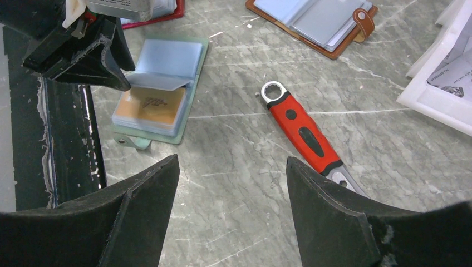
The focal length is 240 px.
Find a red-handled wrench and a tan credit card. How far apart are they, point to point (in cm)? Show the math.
Red-handled wrench: at (297, 124), depth: about 28.3 cm
Tan credit card: at (151, 105), depth: about 31.7 cm
Gap across the image: about 18.5 cm
Depth gap = 31.7 - 28.3 = 3.4 cm
Total distance = sqrt(gap across the image^2 + depth gap^2) = sqrt(18.5^2 + 3.4^2) = 18.8 cm
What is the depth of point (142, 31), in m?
0.379
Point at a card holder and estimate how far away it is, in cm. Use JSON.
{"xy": [363, 16], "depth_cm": 29.9}
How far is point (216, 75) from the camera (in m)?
0.336
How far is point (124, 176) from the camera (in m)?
0.309
